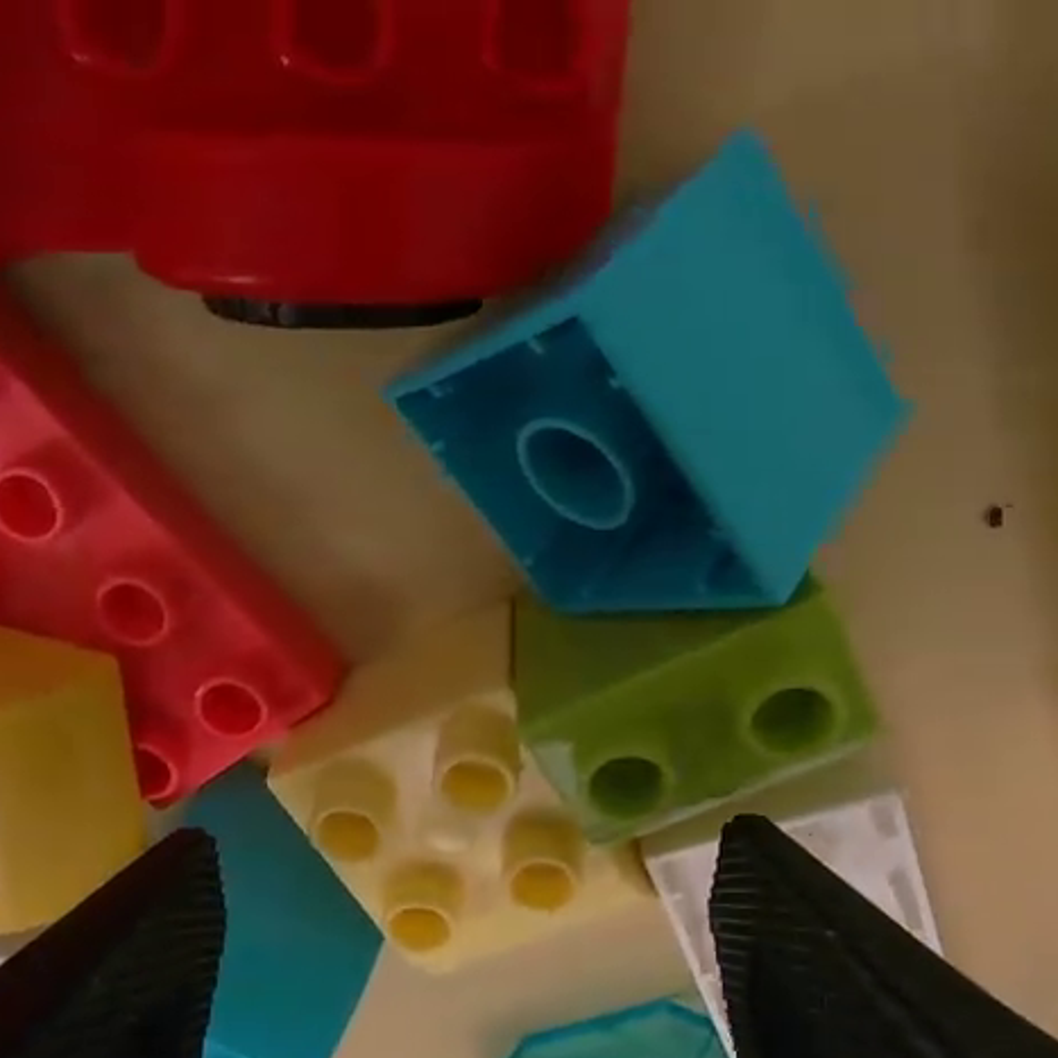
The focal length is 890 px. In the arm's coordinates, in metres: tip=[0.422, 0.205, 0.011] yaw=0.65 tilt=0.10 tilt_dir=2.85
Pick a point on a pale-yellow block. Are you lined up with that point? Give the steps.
Pale-yellow block: at (374, 832)
Going straight down, the gripper lands at: (473, 827)
Gap right in the image ≈ -0.011 m
Gap up in the image ≈ -0.001 m
Image right, in the arm's axes = (cos(yaw), sin(yaw)) = (cos(0.65), sin(0.65)) = (0.796, 0.605)
Image up, in the arm's axes = (-sin(yaw), cos(yaw)) = (-0.605, 0.796)
Move = gap right × image right + gap up × image up = -0.011 × (0.796, 0.605) + (-0.001) × (-0.605, 0.796) = (-0.008, -0.007) m
New position = tip + move = (0.422, 0.205) + (-0.008, -0.007) = (0.414, 0.198) m
Distance to move = √((-0.008)² + (-0.007)²) = 0.011 m
Lined up (within 0.02 m)? 0.011 < 0.02, so yes
